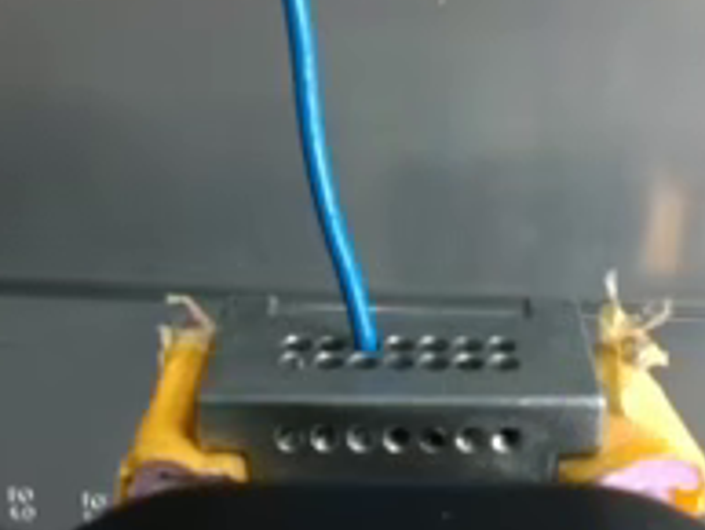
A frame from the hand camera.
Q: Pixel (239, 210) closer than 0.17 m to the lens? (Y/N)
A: N.
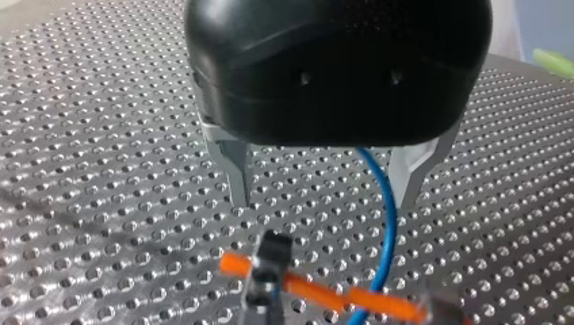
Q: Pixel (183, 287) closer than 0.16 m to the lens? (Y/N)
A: N.
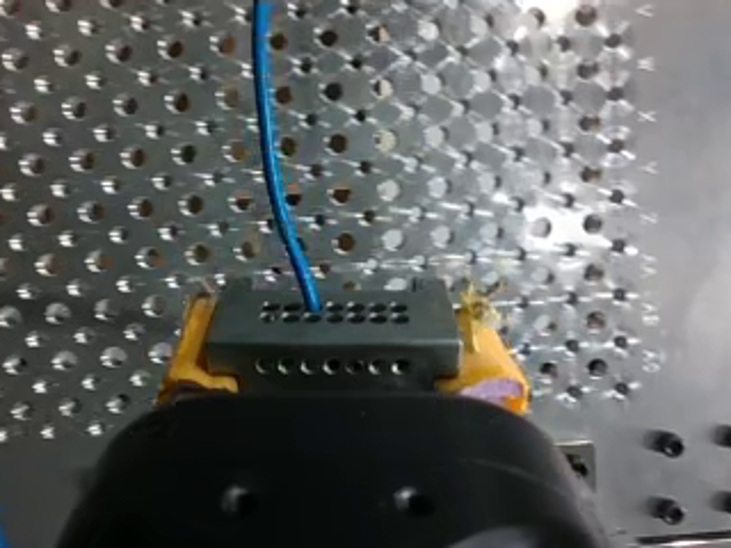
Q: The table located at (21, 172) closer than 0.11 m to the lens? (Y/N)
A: N.
